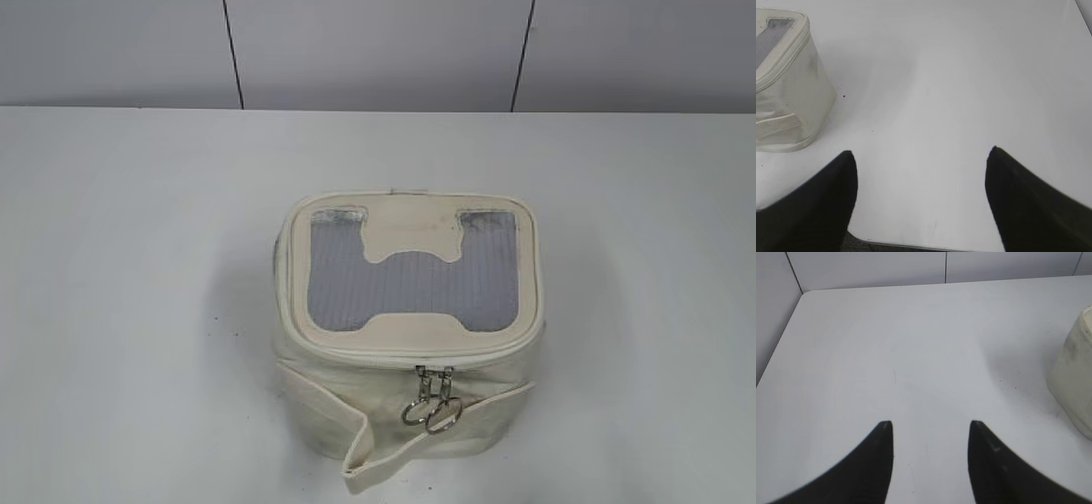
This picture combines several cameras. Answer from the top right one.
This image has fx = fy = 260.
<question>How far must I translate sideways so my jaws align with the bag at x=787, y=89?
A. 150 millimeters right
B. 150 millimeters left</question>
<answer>B.</answer>
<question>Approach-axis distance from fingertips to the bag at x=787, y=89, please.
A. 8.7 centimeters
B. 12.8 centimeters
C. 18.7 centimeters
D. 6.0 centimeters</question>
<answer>C.</answer>
